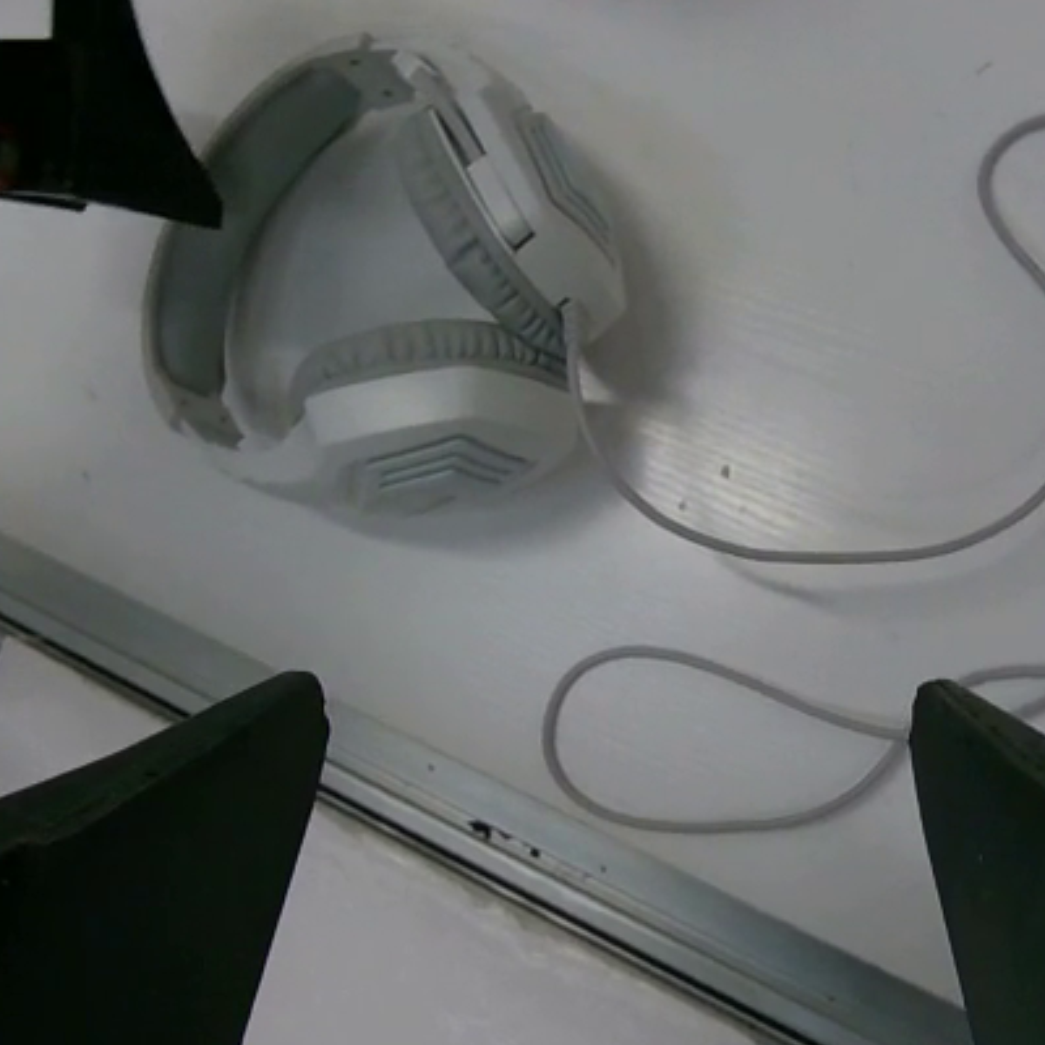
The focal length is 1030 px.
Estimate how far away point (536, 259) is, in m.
0.355
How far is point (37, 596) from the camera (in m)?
0.509
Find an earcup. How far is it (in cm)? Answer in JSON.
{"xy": [434, 186], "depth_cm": 35.7}
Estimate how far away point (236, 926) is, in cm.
11.9
